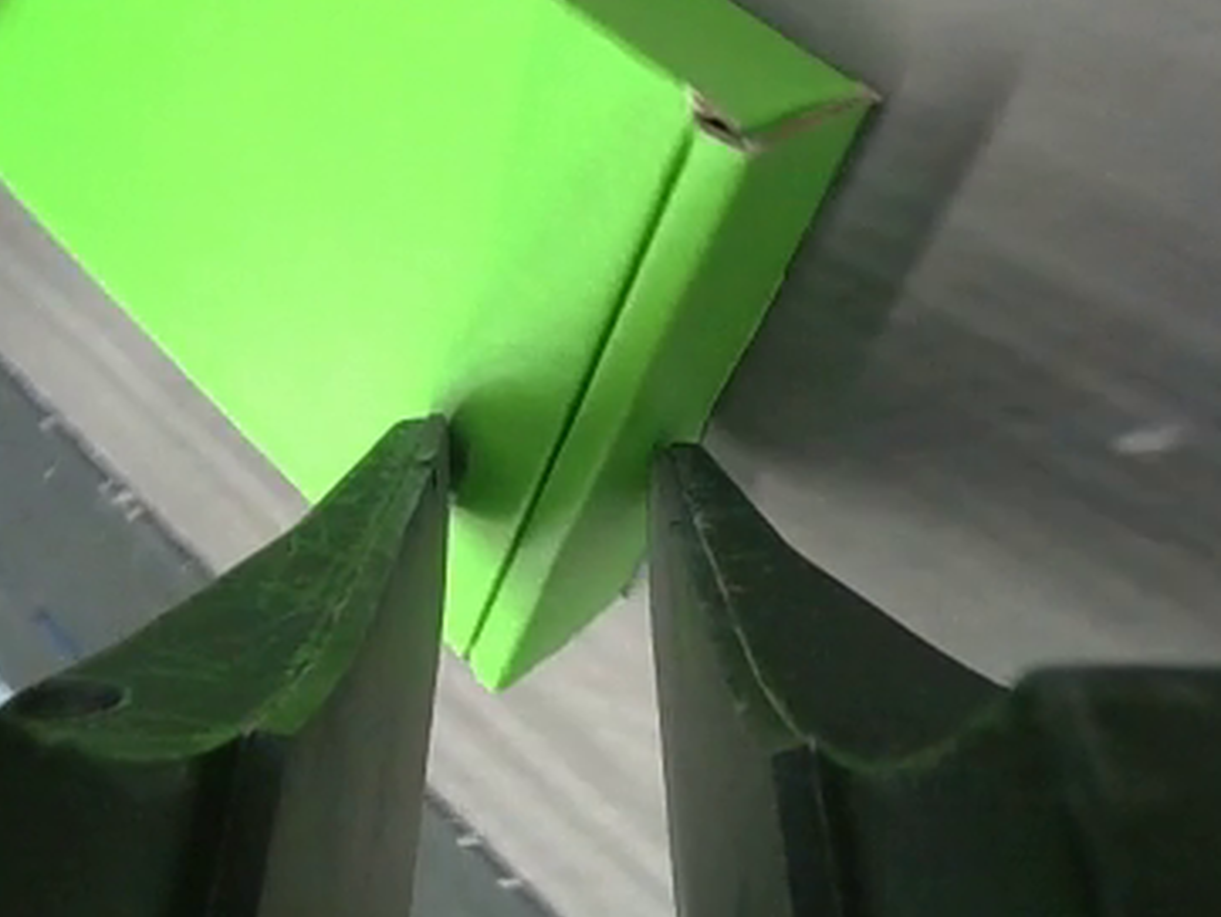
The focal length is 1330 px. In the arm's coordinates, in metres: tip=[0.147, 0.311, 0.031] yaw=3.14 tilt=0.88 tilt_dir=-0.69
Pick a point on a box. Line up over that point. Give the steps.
Box: at (366, 113)
Where the gripper would land: (545, 466)
Offset right in the picture ~ -0.016 m
Offset up in the picture ~ 0.039 m
Picture right, in the arm's axes = (cos(yaw), sin(yaw)) = (cos(3.14), sin(3.14)) = (-1.000, 0.002)
Picture up, in the arm's axes = (-sin(yaw), cos(yaw)) = (-0.002, -1.000)
Move = offset right * picture right + offset up * picture up = -0.016 * (-1.000, 0.002) + 0.039 * (-0.002, -1.000) = (0.016, -0.039) m
New position = tip + move = (0.147, 0.311) + (0.016, -0.039) = (0.163, 0.272) m
Distance to move = sqrt(0.016**2 + (-0.039)**2) = 0.042 m
Lined up before the move (within 0.02 m)? 0.042 >= 0.02, so no
